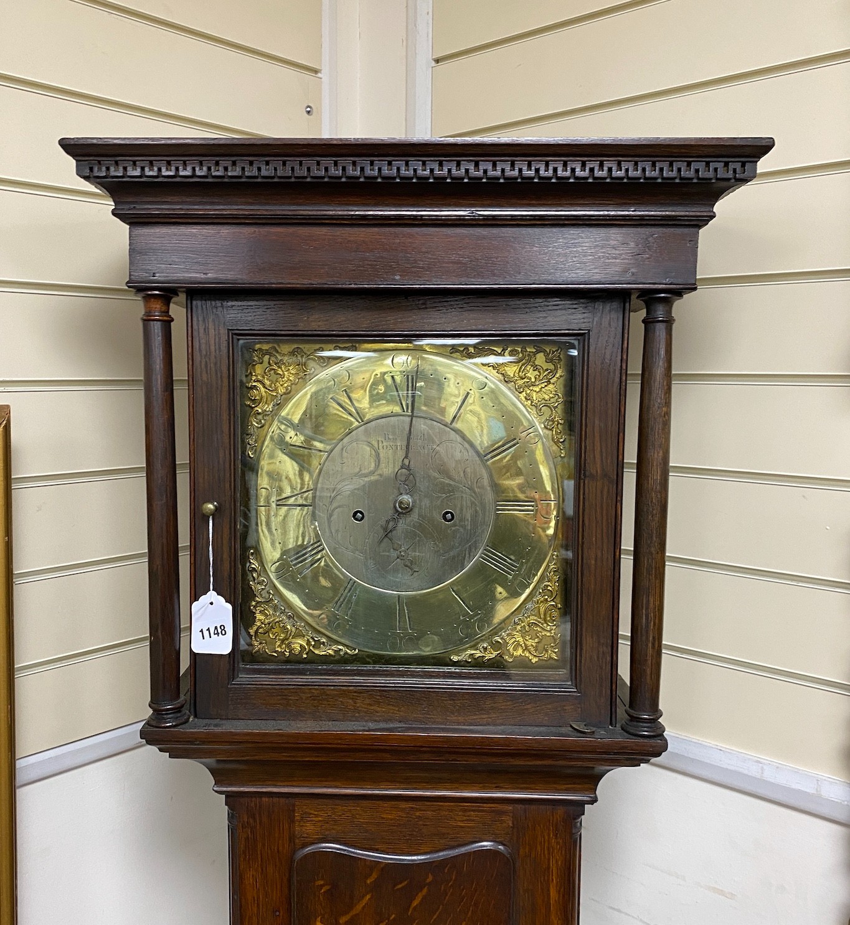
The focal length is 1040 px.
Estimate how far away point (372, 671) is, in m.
0.96
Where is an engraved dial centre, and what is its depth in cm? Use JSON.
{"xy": [408, 513], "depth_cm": 94.5}
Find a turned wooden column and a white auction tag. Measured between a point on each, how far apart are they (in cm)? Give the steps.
Turned wooden column: pixel (652, 518), depth ≈ 93.0 cm
White auction tag: pixel (212, 624), depth ≈ 94.2 cm
Difference in the image plane ≈ 40.8 cm
Depth difference = 94.2 - 93.0 = 1.2 cm
Distance = √(difference in the image plane² + depth difference²) = √(40.8² + 1.2²) = 40.8 cm
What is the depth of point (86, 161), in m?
0.88
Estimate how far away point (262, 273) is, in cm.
91.2
